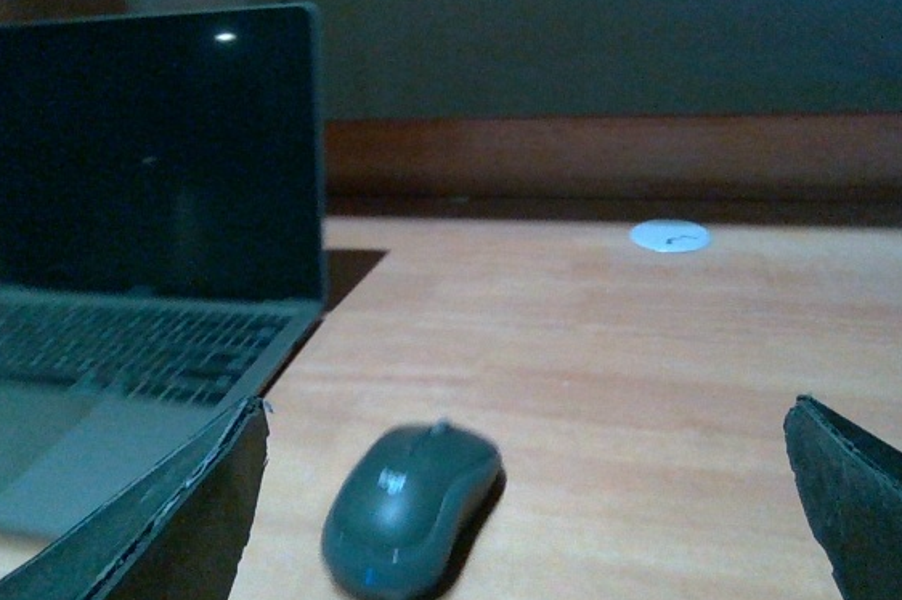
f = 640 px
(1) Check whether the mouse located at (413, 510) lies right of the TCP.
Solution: No.
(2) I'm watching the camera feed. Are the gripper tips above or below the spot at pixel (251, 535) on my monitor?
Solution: Above.
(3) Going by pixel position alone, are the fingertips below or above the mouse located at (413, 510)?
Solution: Above.
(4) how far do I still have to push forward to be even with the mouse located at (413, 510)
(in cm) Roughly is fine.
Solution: 9
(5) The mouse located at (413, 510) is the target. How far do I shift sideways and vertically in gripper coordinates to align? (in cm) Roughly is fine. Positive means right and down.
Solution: [-3, 13]
